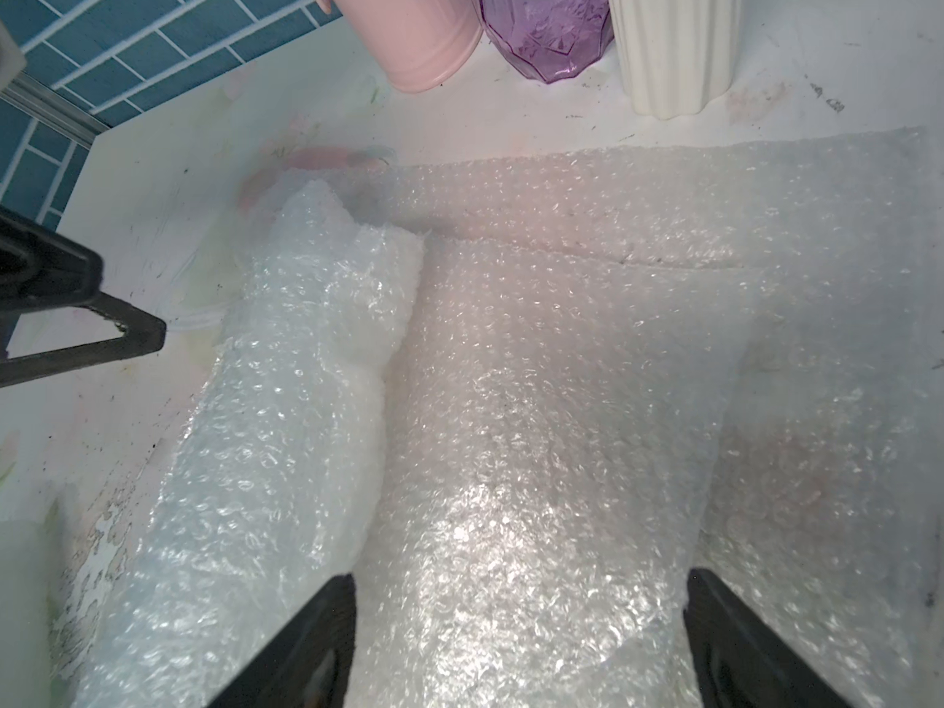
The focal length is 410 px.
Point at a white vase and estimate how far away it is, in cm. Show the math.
Pixel: (674, 10)
Opposite edges: (617, 45), (736, 45)
Size in pixels = 736 - 617 = 119 px
Actual size ≈ 5.7 cm
Depth = focal length × actual size / size in pixels = 410 × 5.7 / 119 = 19.6 cm
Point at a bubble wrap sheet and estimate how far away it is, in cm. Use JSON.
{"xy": [273, 484], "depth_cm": 17.3}
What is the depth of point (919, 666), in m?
0.134
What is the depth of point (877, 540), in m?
0.147
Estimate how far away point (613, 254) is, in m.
0.221
